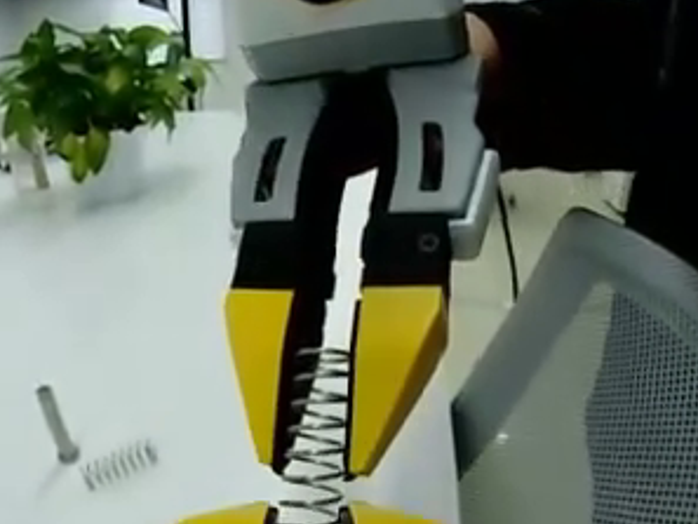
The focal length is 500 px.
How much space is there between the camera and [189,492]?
26.4 centimetres

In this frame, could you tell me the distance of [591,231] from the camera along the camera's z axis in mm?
272

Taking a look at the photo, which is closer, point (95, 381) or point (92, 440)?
point (92, 440)

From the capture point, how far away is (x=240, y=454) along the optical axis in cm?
29.6

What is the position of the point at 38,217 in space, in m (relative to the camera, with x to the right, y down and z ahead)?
(-0.532, -0.081, 0.734)

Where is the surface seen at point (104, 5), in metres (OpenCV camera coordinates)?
(-3.053, -3.306, 5.162)

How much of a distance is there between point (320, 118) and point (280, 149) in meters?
0.017

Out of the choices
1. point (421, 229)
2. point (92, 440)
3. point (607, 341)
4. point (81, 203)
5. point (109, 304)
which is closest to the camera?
point (421, 229)

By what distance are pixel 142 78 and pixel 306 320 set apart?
2.357ft

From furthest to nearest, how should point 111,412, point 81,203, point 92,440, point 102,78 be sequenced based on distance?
point 81,203
point 102,78
point 111,412
point 92,440

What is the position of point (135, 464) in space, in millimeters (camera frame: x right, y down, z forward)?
(-137, 130, 280)

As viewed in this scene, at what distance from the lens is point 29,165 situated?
829 millimetres

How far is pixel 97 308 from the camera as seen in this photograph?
46.0 centimetres

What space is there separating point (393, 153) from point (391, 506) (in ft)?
0.675

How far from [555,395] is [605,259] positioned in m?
0.084

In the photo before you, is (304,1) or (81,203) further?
(81,203)

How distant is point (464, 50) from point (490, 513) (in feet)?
0.805

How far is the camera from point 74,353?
386mm

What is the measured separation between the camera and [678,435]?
0.566 ft

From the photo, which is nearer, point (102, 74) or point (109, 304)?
point (109, 304)

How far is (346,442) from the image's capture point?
112 mm

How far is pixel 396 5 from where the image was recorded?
0.137 meters

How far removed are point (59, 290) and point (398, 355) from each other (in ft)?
1.664
